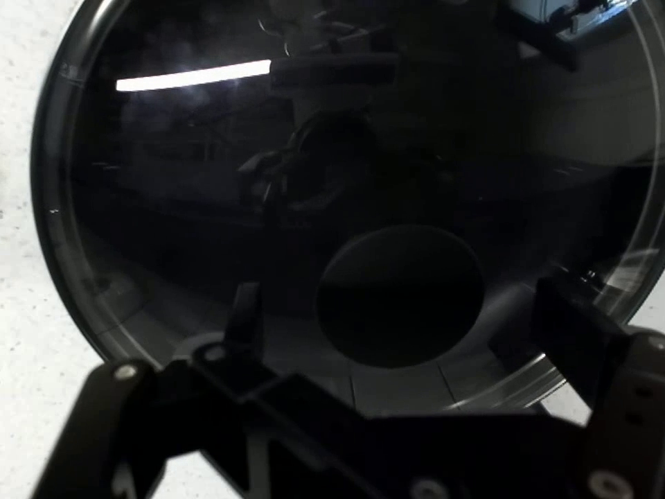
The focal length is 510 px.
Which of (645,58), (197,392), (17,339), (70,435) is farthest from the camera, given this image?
(17,339)

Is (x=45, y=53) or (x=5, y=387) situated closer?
(x=45, y=53)

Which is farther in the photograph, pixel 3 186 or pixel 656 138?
pixel 3 186

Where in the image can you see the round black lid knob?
[400, 296]

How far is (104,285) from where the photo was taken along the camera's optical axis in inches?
9.06

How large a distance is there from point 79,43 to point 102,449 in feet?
0.52

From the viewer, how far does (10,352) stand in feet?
1.00

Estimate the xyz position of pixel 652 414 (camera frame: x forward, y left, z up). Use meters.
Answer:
(0.087, -0.052, -0.027)

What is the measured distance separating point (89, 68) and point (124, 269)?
92 millimetres

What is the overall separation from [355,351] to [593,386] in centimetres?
6.9

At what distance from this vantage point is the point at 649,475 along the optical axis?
0.239 ft

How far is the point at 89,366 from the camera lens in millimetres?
317

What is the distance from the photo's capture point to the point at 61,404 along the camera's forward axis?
32.8 centimetres

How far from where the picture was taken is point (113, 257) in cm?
23.2

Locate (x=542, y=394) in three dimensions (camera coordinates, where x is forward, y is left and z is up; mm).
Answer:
(275, -110, -76)

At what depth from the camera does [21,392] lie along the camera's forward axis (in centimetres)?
32.0

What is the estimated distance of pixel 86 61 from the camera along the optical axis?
189 mm

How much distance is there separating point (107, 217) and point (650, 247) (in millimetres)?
252
